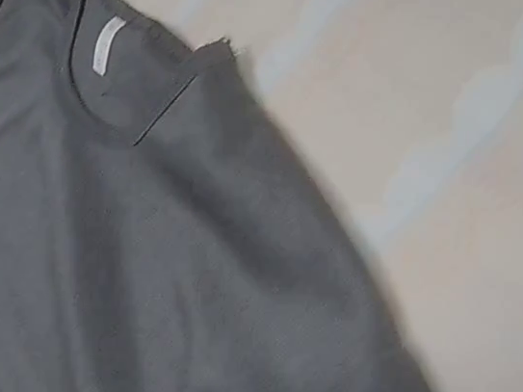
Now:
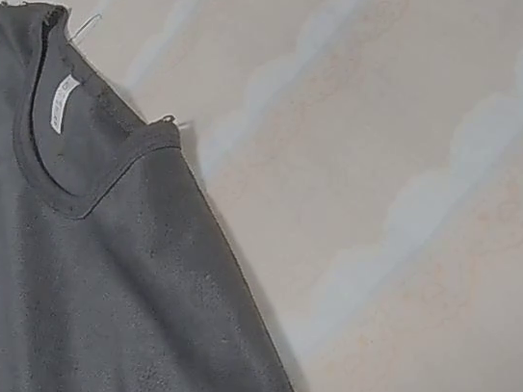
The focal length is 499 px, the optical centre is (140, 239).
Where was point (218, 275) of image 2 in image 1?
[285, 177]
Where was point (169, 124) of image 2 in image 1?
[225, 46]
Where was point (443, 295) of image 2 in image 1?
[518, 175]
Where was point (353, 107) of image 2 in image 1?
[412, 18]
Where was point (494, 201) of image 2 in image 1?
out of view
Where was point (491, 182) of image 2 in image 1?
out of view
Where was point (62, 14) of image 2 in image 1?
out of view
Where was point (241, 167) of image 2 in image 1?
[301, 80]
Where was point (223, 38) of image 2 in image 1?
out of view
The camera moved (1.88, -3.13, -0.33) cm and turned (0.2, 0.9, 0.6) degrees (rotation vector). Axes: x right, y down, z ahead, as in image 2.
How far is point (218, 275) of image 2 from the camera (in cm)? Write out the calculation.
In image 1: (285, 177)
Lens distortion: small
With the camera's turn undone = (285, 177) rotated by (-0.2, -0.9, -0.6) degrees = (276, 178)
Disparity in y = 178 - 275 = -97 px
Pixels from centre = 178 - 239 = -61 px
Depth = (focal length × move down - pixels from centre × move ahead) / disparity = (499 × (-3.13) - (-61) × (-0.33)) / (-97) = (-1561.87 - 20.13) / (-97) = -1582 / (-97) = 16.3 cm
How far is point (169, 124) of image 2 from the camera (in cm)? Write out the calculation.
In image 1: (225, 46)
Lens distortion: too large to triangulate
Estimated depth ≈ 20.1 cm
